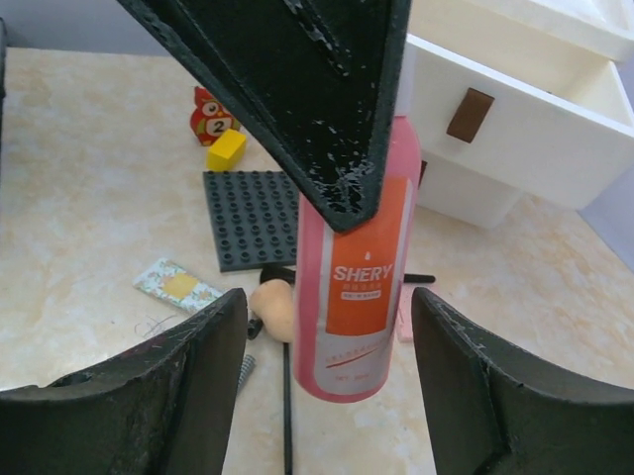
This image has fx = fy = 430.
[request] Is the surface at column 544, row 372 or is the surface at column 17, row 196 the farther one from the camera?
[reply] The surface at column 17, row 196
[request] Is the surface at column 494, row 190 or is the surface at column 447, row 398 the farther one from the camera?
[reply] The surface at column 494, row 190
[request] Is the surface at column 468, row 45 or is the surface at column 341, row 249 the farther one from the camera?
[reply] The surface at column 468, row 45
[request] How far off is the surface at column 34, row 282 from whoever took this picture? No need to be exact. Say it as you would aloud.
[reply] Fourteen inches
[request] what is distance between the surface at column 341, row 249 and the surface at column 34, row 282
No need to be exact. Say it as you would aloud.
[reply] Thirteen inches
